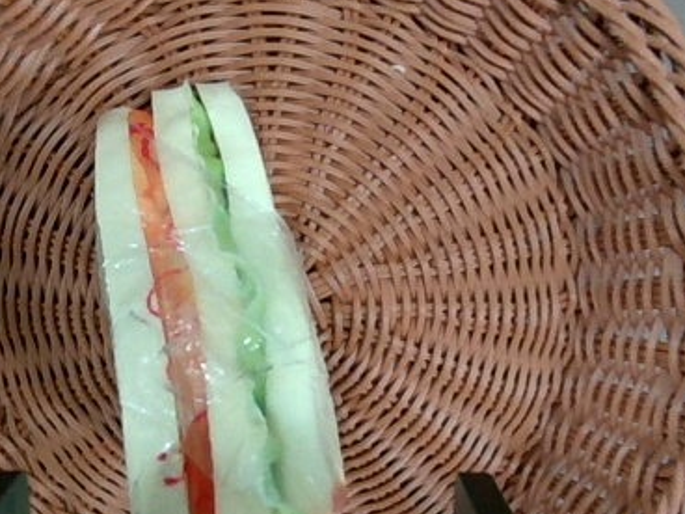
How far is the sandwich @ [214, 358] from me, looking through this camera, in centimetres?
17.1 centimetres.

Let me know the depth of point [263, 498]. In centimetres, please.
15.3 centimetres.

what depth is point [566, 446] at
In centimetres, please.
26.0 centimetres.

Tell me how far it is between point [125, 263] and the sandwich @ [214, 358]. In centimetres, please.
4.1 centimetres.

Compute the depth of point [174, 488] in camera coordinates. In centimetres, please.
15.6 centimetres.

Measure how far point [566, 446] and point [226, 390] are from each other. In centimetres, please.
14.6 centimetres.

